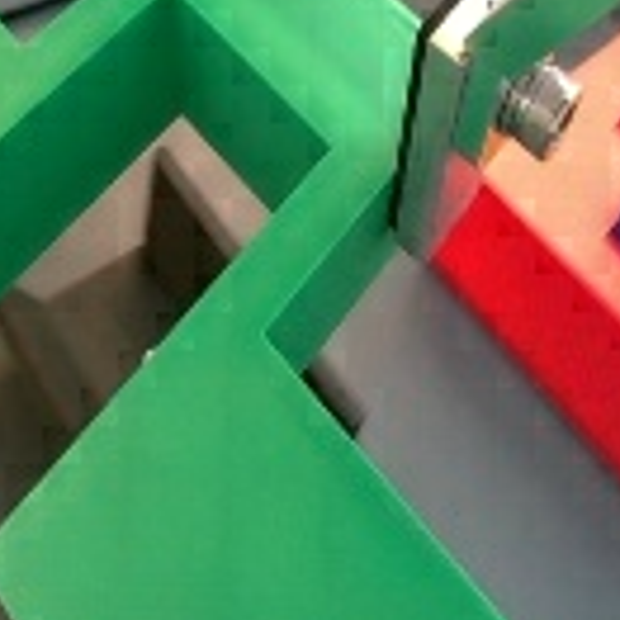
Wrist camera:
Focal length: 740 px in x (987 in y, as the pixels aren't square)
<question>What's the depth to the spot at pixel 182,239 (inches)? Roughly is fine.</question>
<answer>Approximately 12 in.</answer>
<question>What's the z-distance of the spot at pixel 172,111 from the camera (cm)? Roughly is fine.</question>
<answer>It's 17 cm away.</answer>
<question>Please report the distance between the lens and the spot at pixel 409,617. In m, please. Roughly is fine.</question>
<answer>It's roughly 0.11 m from the lens.</answer>
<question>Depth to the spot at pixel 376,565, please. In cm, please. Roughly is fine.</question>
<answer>Approximately 11 cm.</answer>
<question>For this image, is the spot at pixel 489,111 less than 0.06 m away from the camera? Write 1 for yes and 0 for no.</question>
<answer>0</answer>
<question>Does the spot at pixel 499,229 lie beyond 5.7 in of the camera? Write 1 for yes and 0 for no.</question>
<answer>1</answer>
